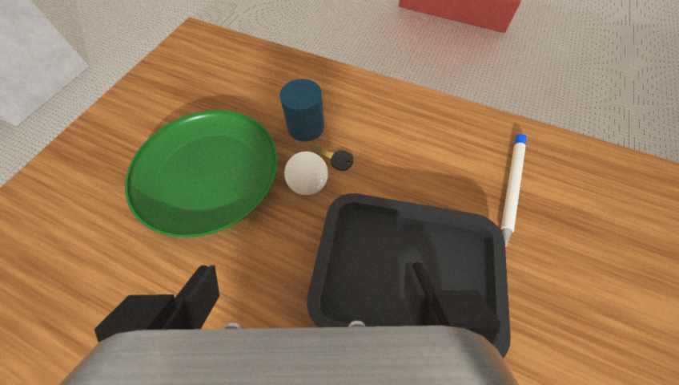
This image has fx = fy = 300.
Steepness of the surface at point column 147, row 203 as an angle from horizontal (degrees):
24
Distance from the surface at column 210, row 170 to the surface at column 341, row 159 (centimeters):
13.1
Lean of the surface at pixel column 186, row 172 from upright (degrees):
90
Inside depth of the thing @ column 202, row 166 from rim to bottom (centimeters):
1.4
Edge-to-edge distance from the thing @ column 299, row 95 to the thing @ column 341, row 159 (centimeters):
0.6
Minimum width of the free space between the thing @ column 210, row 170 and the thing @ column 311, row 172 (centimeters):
1.0
